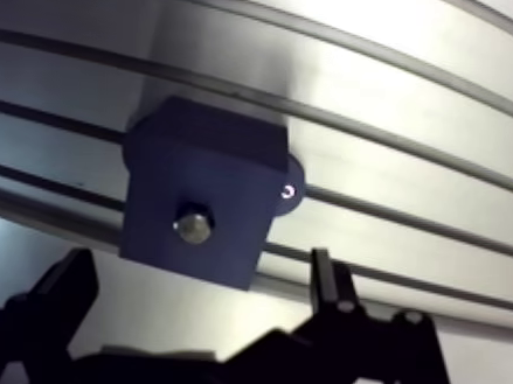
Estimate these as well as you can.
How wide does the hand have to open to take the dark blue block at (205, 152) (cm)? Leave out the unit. 7.3
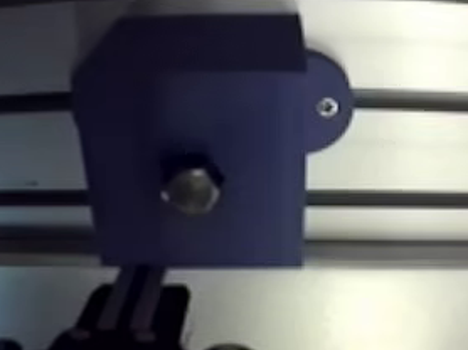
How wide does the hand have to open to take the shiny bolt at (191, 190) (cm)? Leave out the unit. 1.8
